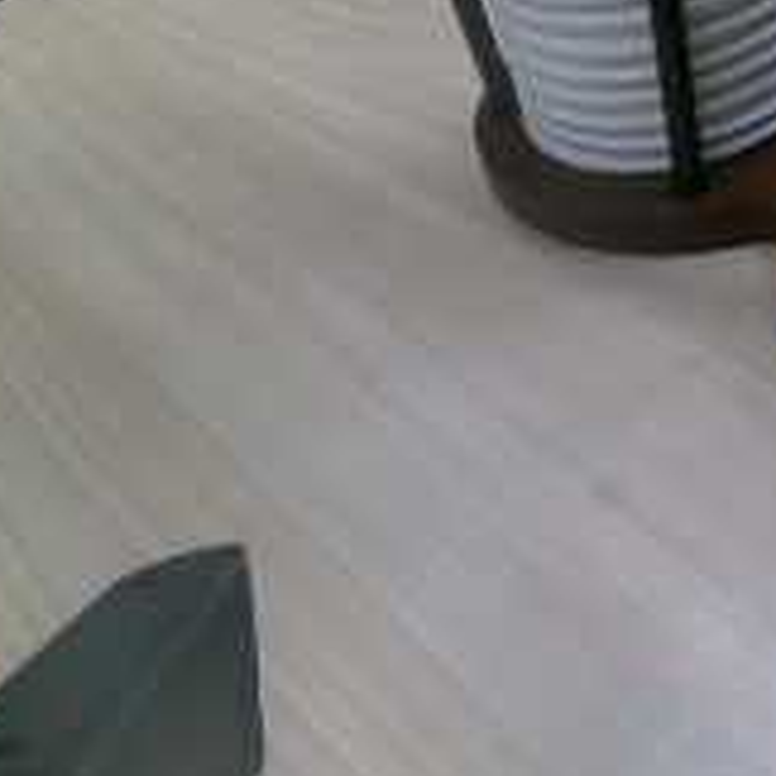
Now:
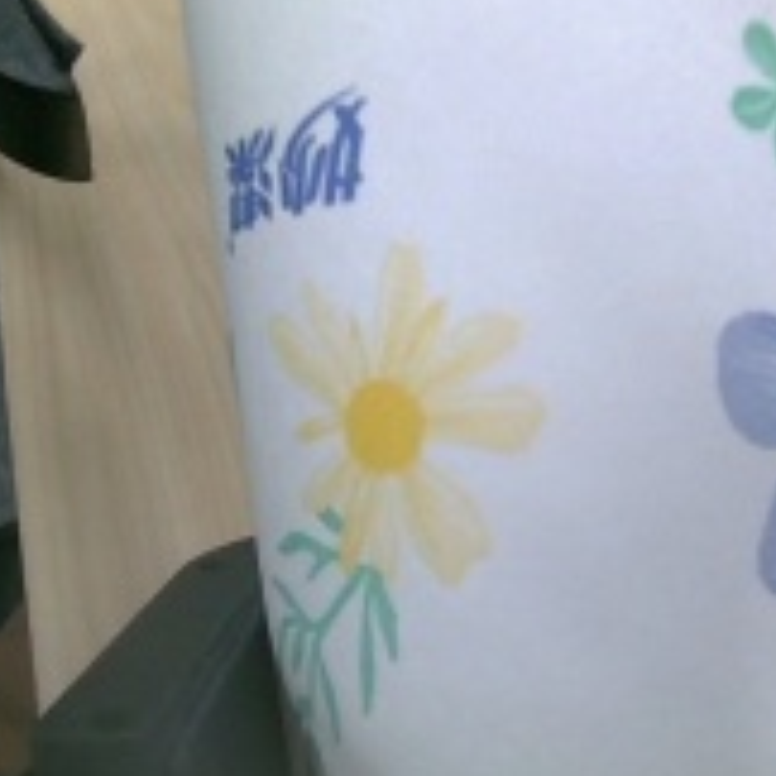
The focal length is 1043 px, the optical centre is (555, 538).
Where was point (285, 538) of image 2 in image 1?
moved
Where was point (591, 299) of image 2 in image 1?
out of view
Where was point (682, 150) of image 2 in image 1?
out of view
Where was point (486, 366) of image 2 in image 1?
out of view
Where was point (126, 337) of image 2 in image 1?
out of view
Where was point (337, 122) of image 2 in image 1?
out of view
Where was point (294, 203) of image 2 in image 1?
out of view
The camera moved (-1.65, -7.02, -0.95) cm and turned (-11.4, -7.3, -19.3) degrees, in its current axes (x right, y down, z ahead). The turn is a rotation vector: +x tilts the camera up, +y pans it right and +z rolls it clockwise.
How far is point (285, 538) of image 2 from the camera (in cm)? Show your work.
Same point in image 1: it moved, so can't triangulate
Depth by eye ≈ 6.6 cm
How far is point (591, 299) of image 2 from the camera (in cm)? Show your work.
Same point in image 1: out of view, so can't triangulate
Depth by eye ≈ 5.5 cm
